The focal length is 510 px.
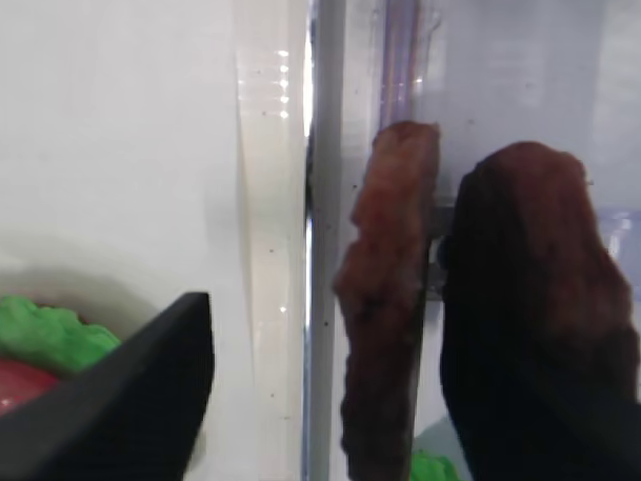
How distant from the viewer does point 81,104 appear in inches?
6.78

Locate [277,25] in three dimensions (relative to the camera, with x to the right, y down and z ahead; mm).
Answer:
(-14, -68, 161)

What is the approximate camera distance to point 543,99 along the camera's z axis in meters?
0.164

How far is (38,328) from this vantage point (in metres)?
0.178

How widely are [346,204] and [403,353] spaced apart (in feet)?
0.316

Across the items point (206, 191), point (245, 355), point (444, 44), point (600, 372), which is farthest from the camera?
point (245, 355)

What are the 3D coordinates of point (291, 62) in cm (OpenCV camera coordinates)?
(-1.0, -5.7, 16.4)

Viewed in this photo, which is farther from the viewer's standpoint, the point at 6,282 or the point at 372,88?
the point at 6,282

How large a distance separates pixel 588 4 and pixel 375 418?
5.46 inches

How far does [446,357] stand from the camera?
0.118 m

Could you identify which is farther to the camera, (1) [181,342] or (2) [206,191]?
(2) [206,191]

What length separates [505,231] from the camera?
0.107 metres

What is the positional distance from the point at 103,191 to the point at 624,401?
16.7cm

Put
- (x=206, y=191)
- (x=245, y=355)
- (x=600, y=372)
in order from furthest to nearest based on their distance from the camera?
(x=245, y=355) > (x=206, y=191) > (x=600, y=372)

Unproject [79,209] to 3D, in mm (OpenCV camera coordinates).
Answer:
(-86, -11, 186)

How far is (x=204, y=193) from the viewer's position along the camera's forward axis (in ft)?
0.595

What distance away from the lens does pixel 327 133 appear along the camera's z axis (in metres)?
0.172

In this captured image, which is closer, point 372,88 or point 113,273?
point 372,88

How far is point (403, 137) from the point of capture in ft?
0.378

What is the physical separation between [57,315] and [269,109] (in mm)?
98

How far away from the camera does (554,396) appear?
0.075 m

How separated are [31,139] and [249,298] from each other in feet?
0.306

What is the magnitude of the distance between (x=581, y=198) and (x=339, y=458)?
0.526 ft
